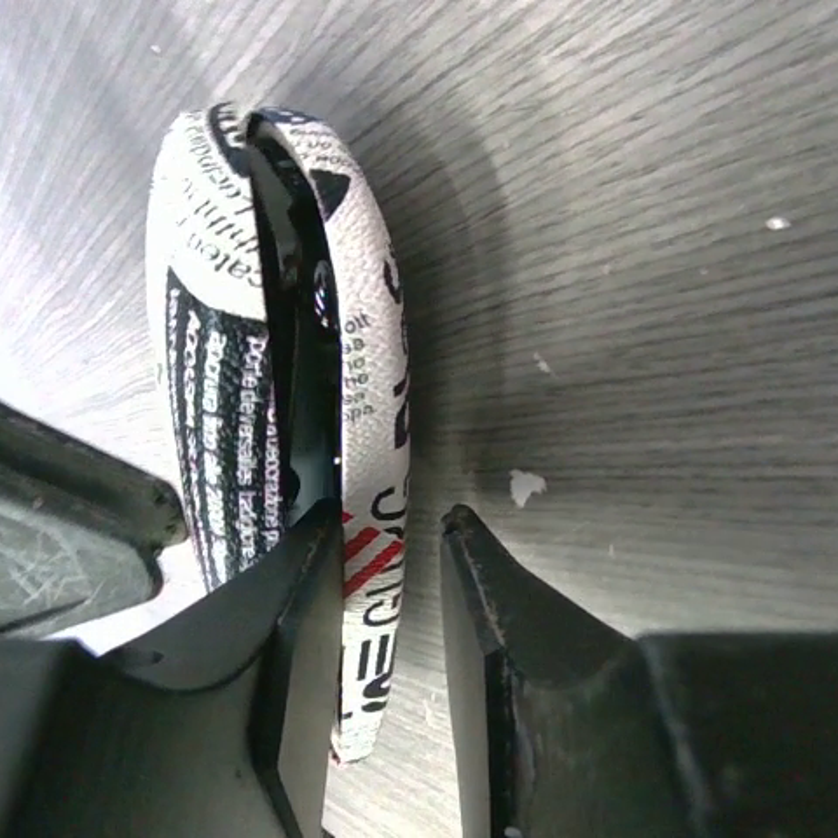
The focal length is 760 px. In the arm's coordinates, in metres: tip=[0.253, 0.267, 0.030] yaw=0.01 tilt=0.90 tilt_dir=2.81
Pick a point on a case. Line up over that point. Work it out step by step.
Case: pixel (205, 315)
Going straight down, the gripper lands at: (450, 484)
Offset right in the image ≈ -0.002 m
Offset up in the image ≈ 0.054 m
Image right, in the arm's axes = (cos(yaw), sin(yaw)) = (cos(0.01), sin(0.01)) = (1.000, 0.010)
Image up, in the arm's axes = (-sin(yaw), cos(yaw)) = (-0.010, 1.000)
Move = offset right · image right + offset up · image up = -0.002 · (1.000, 0.010) + 0.054 · (-0.010, 1.000) = (-0.003, 0.054) m
New position = tip + move = (0.253, 0.267) + (-0.003, 0.054) = (0.250, 0.321) m
Distance to move = √((-0.003)² + 0.054²) = 0.054 m
Already lined up (within 0.02 m)? 0.054 ≥ 0.02, so no
